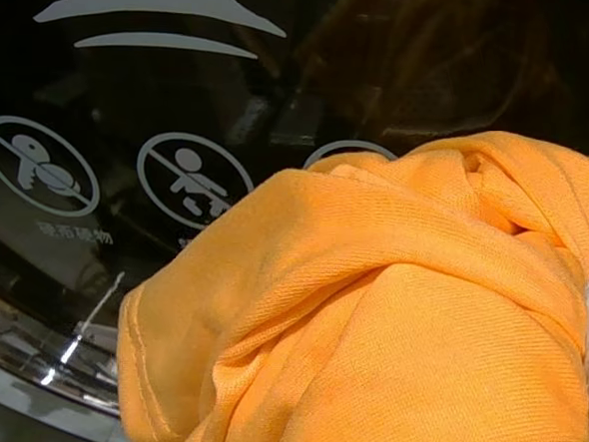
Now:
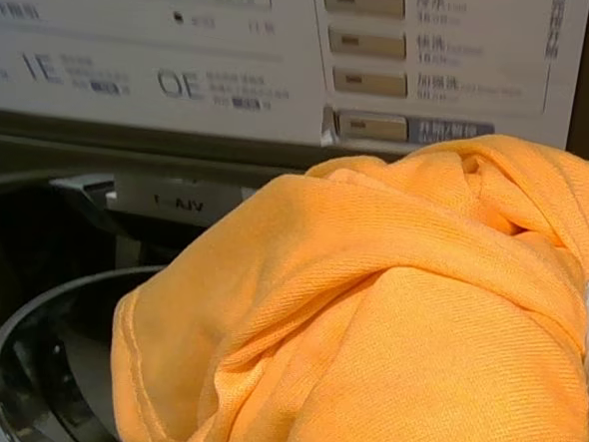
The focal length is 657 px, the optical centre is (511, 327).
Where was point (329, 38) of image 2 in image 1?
out of view
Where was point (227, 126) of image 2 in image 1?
out of view
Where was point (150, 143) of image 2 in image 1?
out of view
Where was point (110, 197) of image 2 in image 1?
out of view
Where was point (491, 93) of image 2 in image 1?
out of view
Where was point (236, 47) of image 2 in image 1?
out of view
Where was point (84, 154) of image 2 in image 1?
out of view
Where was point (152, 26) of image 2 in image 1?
out of view
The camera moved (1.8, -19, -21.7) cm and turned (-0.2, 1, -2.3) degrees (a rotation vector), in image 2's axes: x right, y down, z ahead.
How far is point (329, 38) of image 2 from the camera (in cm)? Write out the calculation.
Same point in image 1: out of view, so can't triangulate
Estimated depth ≈ 23.6 cm
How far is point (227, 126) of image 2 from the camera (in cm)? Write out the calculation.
Same point in image 1: out of view, so can't triangulate
Estimated depth ≈ 26.7 cm
